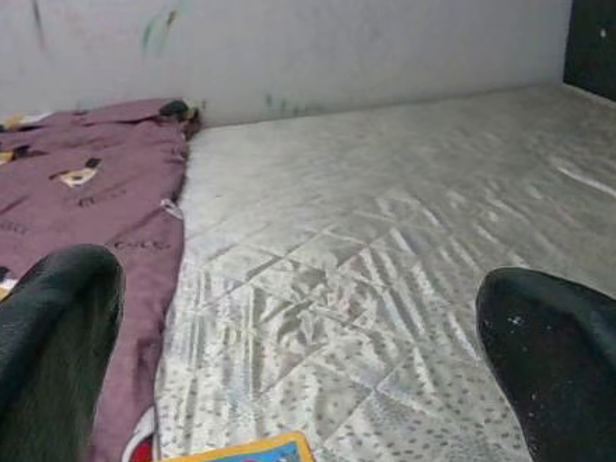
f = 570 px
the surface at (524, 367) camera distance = 9.0cm
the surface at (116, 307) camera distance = 9.9cm
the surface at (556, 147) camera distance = 123.5cm
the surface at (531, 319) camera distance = 8.8cm
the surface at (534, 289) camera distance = 8.9cm
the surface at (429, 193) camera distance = 107.5cm
